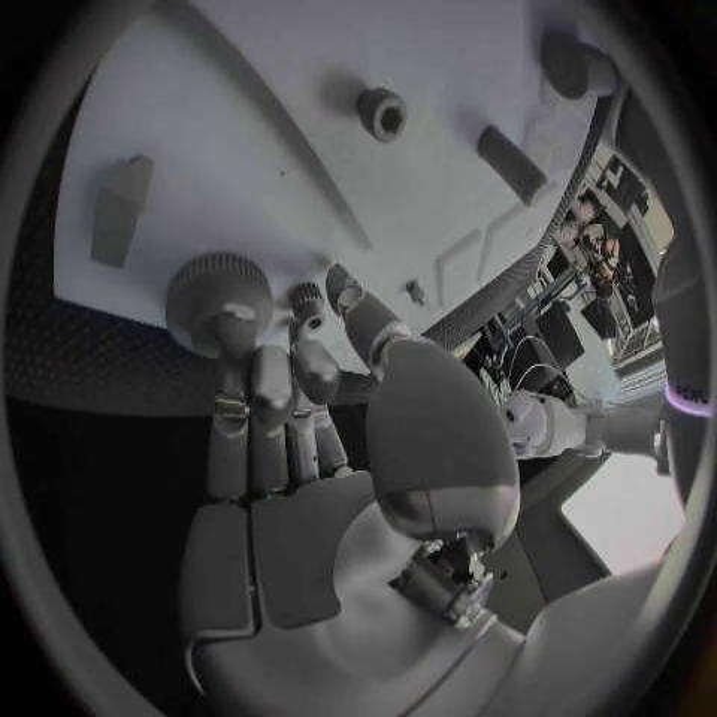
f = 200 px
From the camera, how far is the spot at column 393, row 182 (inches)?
3.1 inches
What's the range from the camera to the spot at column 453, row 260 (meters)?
0.166 meters
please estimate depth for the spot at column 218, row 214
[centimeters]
6.4 centimeters
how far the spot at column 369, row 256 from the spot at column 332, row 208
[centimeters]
4.5 centimeters
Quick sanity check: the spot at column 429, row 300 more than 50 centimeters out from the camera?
no
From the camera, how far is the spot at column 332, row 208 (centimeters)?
8.9 centimeters
